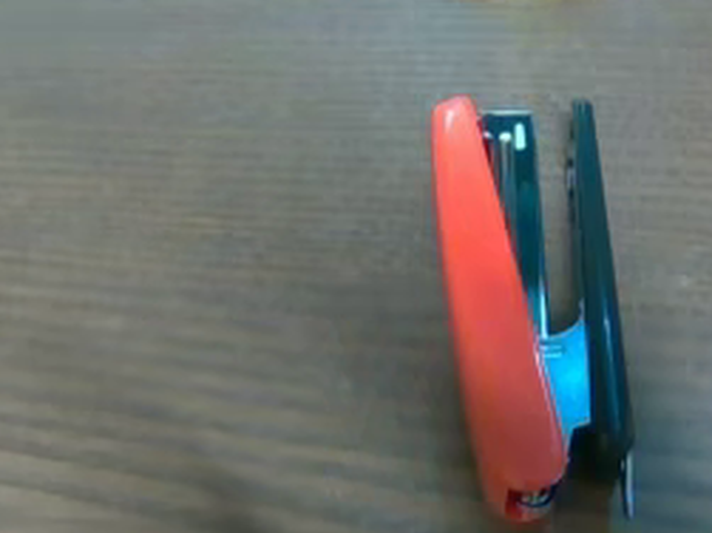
Operator: Does the red stapler located at column 529, row 307 lie farther from the camera than pixel column 665, row 163? True or false?
Robot: False.
Operator: Is pixel column 568, row 418 or pixel column 668, row 231 the nearer one?
Robot: Should be pixel column 568, row 418.
Operator: which one is more distant pixel column 500, row 194 or pixel column 395, row 43
Robot: It would be pixel column 395, row 43.
Operator: Could you estimate how far pixel column 582, row 86 is from the camera?
Robot: The camera is 25.3 cm from pixel column 582, row 86.
Operator: Measure how far pixel column 568, row 418 and the red stapler located at column 529, row 307 are from each other.
Robot: That's roughly 2.6 cm.
